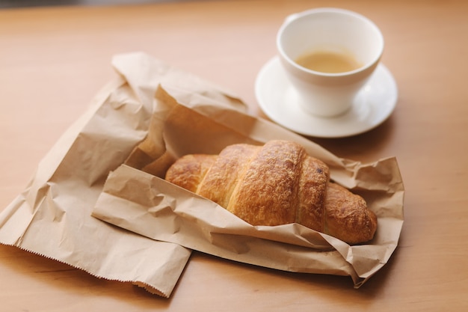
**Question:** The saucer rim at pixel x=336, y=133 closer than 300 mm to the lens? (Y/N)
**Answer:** N.

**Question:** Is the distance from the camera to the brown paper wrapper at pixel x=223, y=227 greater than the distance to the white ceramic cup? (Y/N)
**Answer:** N.

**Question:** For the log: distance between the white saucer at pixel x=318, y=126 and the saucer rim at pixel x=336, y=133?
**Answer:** 19 mm.

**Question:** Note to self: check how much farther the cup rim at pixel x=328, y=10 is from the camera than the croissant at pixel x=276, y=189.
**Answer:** 115 mm.

